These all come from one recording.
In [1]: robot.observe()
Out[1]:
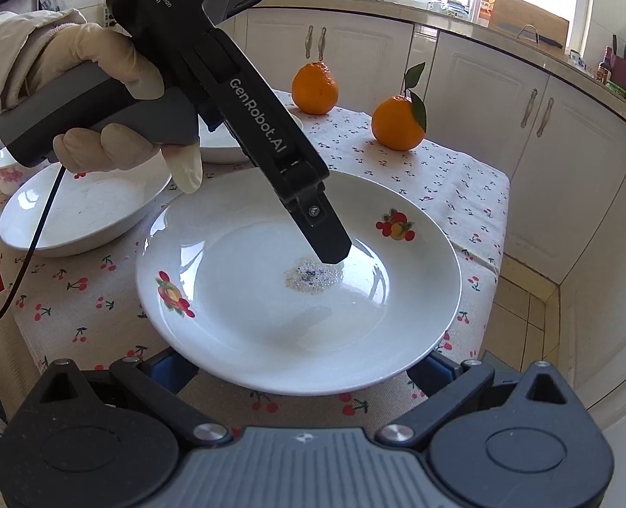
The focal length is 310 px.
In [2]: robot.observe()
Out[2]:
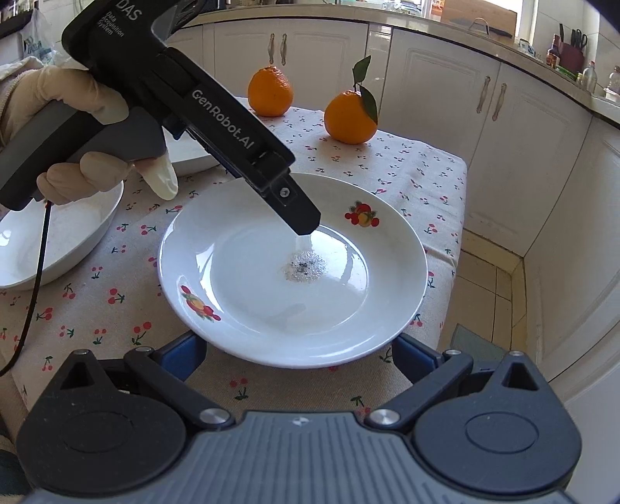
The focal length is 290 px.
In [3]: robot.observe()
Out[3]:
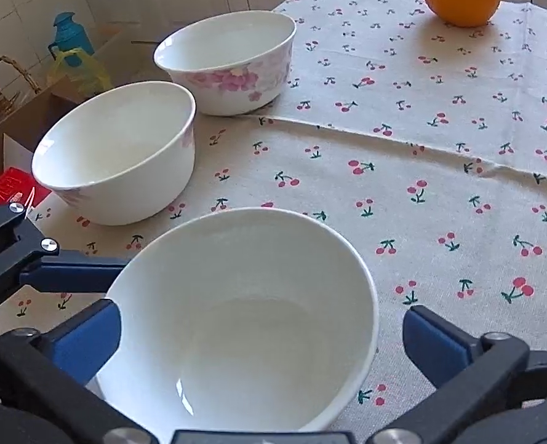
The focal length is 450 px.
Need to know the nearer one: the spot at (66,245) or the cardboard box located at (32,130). spot at (66,245)
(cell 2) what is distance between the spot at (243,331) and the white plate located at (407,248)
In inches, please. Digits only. 4.8
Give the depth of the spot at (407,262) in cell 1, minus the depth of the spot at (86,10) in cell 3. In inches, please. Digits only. -59.6
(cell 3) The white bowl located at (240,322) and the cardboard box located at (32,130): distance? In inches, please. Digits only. 40.8
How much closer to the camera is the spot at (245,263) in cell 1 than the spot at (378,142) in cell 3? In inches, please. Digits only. 4.6
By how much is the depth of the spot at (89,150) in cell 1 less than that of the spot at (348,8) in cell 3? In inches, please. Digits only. 13.1
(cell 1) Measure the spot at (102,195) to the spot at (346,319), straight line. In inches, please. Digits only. 10.5
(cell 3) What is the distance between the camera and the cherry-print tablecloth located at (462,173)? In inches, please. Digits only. 10.4
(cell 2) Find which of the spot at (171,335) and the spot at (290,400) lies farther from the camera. spot at (171,335)
